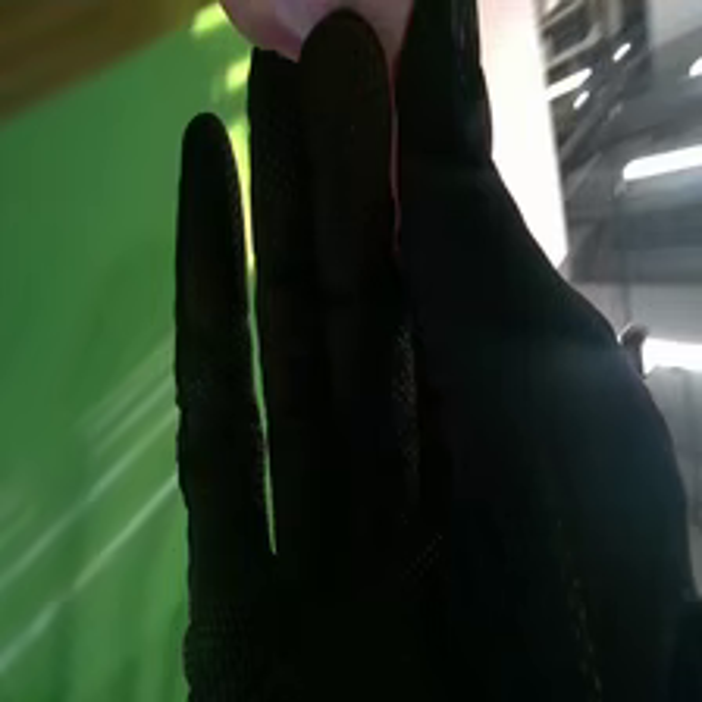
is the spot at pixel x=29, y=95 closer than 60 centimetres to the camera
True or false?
True
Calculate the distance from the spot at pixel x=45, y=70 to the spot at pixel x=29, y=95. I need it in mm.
21 millimetres
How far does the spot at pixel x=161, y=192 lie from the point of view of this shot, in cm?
37.0 centimetres
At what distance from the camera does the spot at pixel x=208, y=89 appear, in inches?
14.7 inches
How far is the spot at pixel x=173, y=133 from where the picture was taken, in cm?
36.3 centimetres
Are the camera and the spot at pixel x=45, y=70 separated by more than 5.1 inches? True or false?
True
